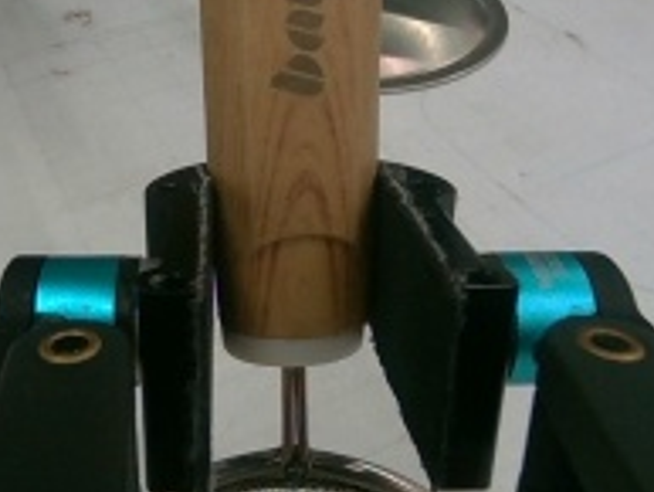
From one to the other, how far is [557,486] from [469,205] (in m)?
0.214

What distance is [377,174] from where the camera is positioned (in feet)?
0.330

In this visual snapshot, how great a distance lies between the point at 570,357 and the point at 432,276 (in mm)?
17

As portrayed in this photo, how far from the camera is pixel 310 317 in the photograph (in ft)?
0.327

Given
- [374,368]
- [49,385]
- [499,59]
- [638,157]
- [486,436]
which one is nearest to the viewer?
[49,385]

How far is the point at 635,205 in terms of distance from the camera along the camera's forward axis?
0.286m

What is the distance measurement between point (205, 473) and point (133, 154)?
0.766 ft

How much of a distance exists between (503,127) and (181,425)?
0.263 meters

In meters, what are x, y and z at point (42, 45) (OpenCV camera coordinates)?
(-0.146, -0.103, 0.357)

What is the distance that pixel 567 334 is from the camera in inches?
2.95

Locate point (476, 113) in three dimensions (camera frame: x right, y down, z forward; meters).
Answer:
(0.062, -0.057, 0.325)

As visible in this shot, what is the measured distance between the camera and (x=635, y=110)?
0.329m

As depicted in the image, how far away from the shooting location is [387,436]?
213 millimetres

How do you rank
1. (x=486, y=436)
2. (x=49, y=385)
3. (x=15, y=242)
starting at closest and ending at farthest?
(x=49, y=385), (x=486, y=436), (x=15, y=242)

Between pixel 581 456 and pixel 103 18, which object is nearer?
pixel 581 456

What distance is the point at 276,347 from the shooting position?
100 millimetres

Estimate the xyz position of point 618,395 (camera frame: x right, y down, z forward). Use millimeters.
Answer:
(24, 12, 67)

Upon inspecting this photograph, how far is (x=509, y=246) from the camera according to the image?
26.8 cm

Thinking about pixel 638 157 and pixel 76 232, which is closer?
pixel 76 232

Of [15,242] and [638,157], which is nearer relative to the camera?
[15,242]

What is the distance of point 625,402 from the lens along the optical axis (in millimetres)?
66

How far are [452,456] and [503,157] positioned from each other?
235 millimetres
